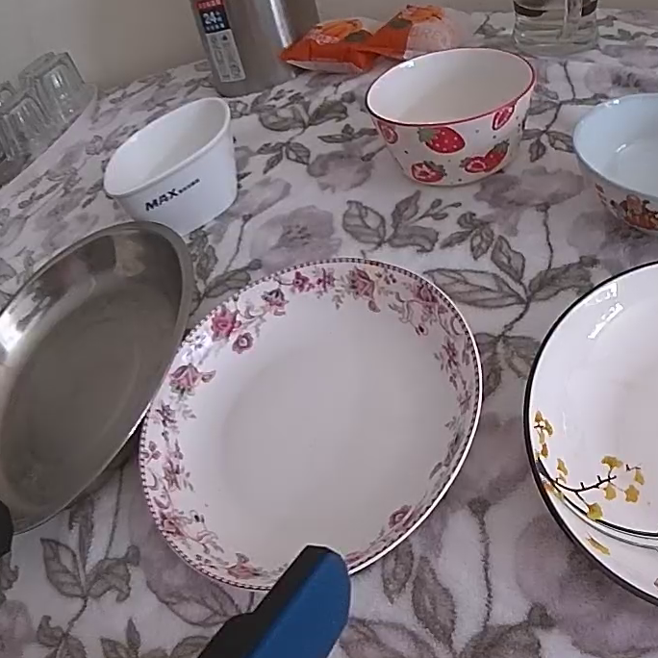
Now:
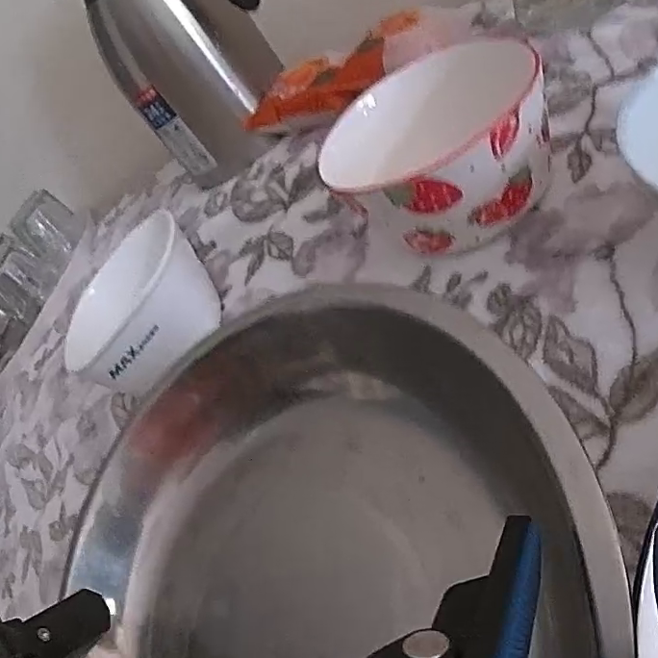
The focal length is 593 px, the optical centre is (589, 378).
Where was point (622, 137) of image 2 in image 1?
[576, 135]
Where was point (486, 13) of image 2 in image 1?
[488, 25]
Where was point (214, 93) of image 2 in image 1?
[262, 21]
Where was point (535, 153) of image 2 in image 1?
[514, 135]
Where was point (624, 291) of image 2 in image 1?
[550, 231]
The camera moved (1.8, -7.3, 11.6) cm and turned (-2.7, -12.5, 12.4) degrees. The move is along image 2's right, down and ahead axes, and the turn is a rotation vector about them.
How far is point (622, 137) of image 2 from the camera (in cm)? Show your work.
In image 1: (576, 135)
Lens distortion: too large to triangulate
Depth by eye: about 19.5 cm
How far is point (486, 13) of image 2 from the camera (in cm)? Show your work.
In image 1: (488, 25)
Lens distortion: too large to triangulate
Depth by eye: about 42.3 cm
